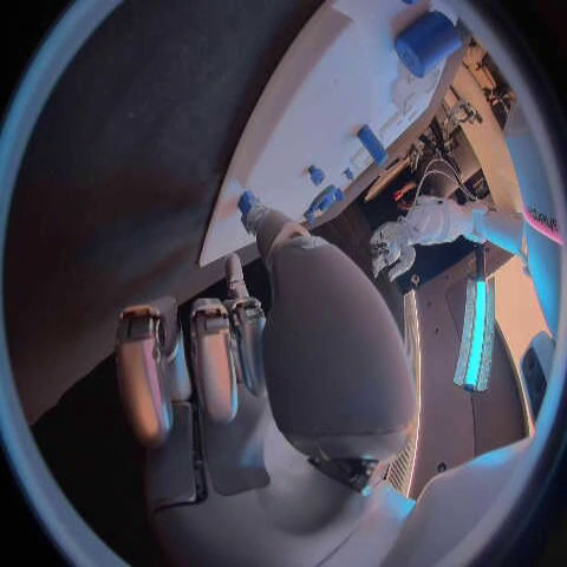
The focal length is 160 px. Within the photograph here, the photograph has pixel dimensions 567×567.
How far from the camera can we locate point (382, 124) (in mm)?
162

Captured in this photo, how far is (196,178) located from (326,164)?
14.4 cm

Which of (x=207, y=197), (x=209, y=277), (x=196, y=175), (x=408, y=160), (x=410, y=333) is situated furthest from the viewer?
(x=410, y=333)

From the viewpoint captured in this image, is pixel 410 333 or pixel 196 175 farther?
pixel 410 333

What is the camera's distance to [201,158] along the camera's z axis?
0.080 metres

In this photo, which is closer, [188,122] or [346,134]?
[188,122]

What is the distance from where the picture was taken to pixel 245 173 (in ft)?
0.316

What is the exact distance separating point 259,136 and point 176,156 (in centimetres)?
4.9

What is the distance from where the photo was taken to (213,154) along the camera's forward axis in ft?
0.273

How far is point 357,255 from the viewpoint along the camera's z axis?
5.314ft

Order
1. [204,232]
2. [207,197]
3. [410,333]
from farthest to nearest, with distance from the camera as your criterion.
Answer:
[410,333]
[204,232]
[207,197]

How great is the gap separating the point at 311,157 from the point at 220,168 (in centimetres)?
8.0

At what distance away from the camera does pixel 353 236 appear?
5.660 feet

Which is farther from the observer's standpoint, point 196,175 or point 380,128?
point 380,128

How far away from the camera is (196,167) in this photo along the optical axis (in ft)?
0.269

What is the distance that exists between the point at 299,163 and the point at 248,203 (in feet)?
0.171

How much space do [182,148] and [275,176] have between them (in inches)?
2.86

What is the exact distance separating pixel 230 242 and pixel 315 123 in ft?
0.474

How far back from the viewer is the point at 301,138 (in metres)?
0.095

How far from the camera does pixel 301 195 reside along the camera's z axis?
0.723 feet

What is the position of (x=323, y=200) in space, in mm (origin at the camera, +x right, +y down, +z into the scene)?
(82, -125, 277)

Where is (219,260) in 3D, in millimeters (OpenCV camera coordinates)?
(-88, -27, 221)

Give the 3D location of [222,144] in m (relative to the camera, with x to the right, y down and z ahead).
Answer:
(-0.036, -0.070, 0.082)
